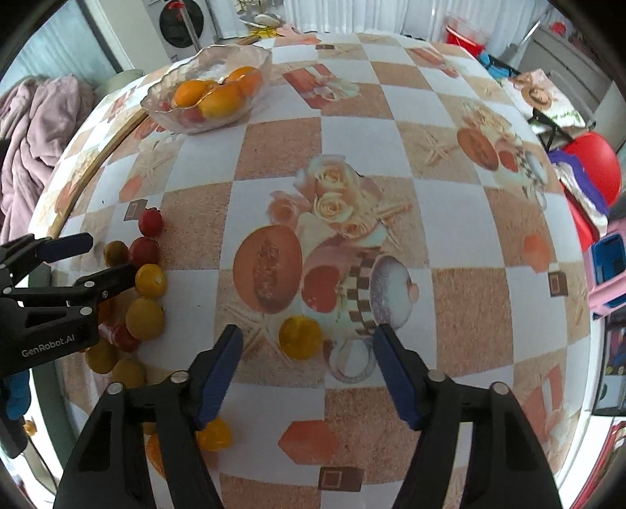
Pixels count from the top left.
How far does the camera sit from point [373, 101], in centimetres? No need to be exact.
18 centimetres
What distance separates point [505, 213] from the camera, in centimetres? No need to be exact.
13 centimetres
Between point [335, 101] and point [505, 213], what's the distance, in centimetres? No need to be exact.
17 centimetres
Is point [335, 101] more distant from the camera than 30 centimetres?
nope
